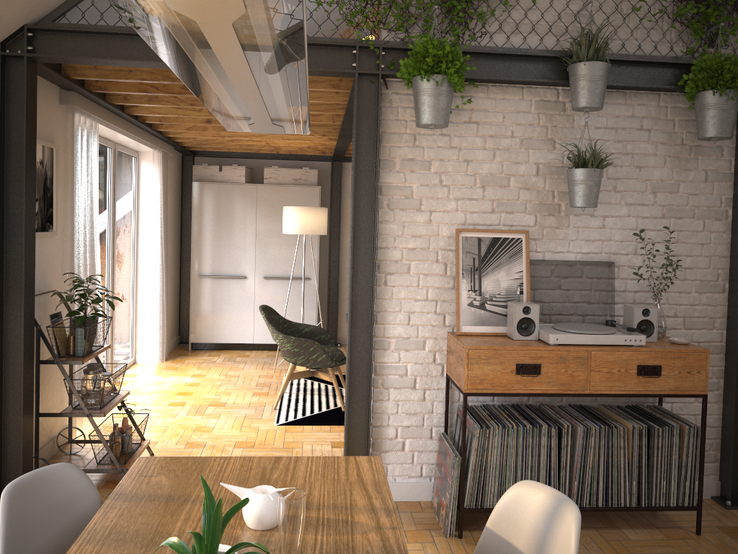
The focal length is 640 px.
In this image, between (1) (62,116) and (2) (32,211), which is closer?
(2) (32,211)

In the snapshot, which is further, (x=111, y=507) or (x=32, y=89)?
(x=32, y=89)

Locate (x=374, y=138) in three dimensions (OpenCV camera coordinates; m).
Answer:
(0.03, -0.61, 3.47)

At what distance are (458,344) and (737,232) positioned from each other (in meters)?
1.79

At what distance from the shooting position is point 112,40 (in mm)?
3333

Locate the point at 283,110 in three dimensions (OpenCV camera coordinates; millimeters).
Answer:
(-221, -360, 1656)

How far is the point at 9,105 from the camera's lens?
330 cm

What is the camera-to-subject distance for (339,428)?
485 centimetres

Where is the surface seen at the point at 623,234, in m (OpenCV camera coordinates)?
(1.46, -0.09, 3.65)

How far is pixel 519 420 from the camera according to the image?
129 inches

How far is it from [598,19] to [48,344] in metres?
3.60

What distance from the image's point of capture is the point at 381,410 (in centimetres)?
357

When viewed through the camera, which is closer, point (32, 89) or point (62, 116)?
point (32, 89)

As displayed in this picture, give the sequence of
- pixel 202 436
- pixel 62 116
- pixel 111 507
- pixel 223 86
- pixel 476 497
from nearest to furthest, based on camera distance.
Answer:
pixel 223 86 → pixel 111 507 → pixel 476 497 → pixel 62 116 → pixel 202 436

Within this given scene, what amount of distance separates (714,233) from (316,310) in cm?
485

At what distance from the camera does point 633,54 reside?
358 centimetres

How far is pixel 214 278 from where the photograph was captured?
24.8 feet

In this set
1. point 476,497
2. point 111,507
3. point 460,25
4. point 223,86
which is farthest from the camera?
point 460,25

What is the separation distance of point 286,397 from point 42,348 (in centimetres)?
226

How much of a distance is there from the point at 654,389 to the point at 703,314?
2.55 feet

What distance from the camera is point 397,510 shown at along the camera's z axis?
3.47 meters

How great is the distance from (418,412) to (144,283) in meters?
4.24

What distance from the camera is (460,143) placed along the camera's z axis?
3.55 meters
